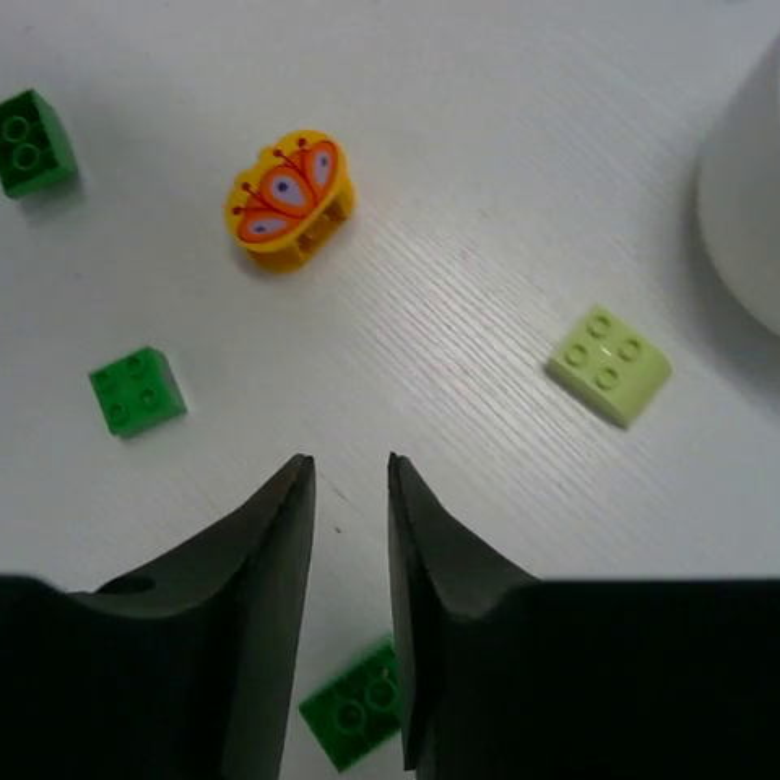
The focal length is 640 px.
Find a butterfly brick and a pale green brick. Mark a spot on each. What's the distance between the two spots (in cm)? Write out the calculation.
Butterfly brick: pixel (290, 200), depth ≈ 28.1 cm
Pale green brick: pixel (608, 366), depth ≈ 26.9 cm
Offset in the image plane ≈ 15.5 cm
Depth offset = 28.1 - 26.9 = 1.2 cm
Total distance = √(offset in the image plane² + depth offset²) = √(15.5² + 1.2²) = 15.5 cm
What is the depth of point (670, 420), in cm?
28.5
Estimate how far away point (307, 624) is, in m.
0.287
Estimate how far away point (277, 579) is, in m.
0.105
